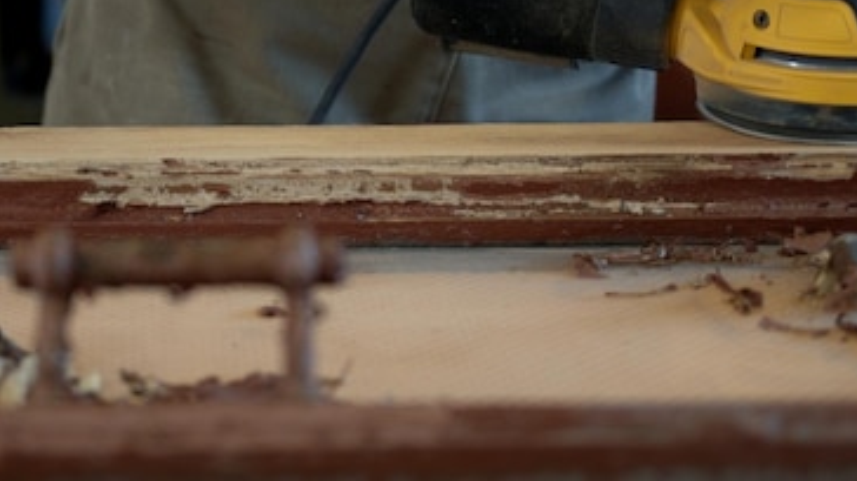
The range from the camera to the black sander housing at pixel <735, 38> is 4 ft.
